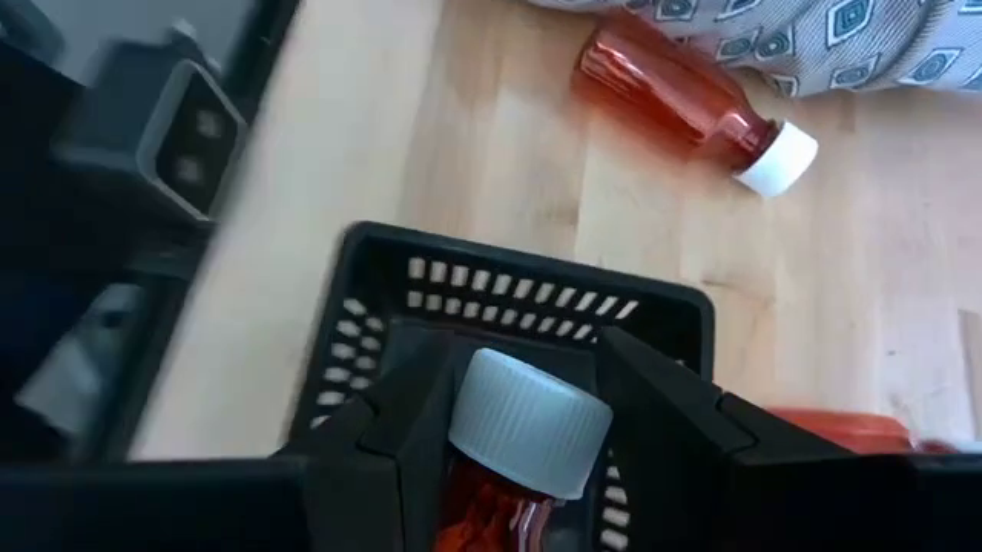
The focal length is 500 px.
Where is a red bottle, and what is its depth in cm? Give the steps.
Pixel: (663, 82)
Edge pixels: (595, 32), (794, 180)
Span in the image = sqrt((794 - 595)**2 + (180 - 32)**2) = 248 px
Actual span ~ 10.4 cm
Depth = focal length * actual span / span in the image = 500 * 10.4 / 248 = 21.0 cm
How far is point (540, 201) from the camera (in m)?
0.22
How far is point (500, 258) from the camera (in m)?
0.15
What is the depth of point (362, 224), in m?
0.15
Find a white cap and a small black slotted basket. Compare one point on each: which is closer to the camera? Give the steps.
White cap: at (530, 422), depth ~ 9.3 cm
Small black slotted basket: at (527, 301), depth ~ 16.8 cm
Comparison: 9.3 < 16.8
Closer: white cap
